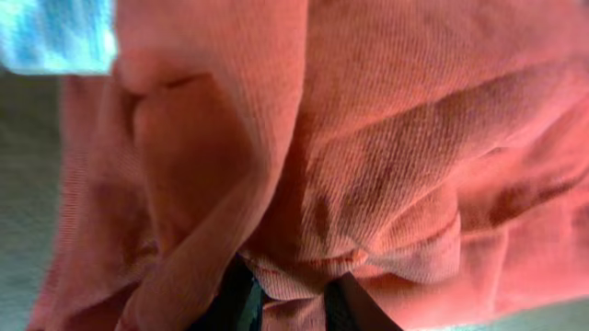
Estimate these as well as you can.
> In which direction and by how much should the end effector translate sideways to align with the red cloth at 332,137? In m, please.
0.010 meters to the right, approximately.
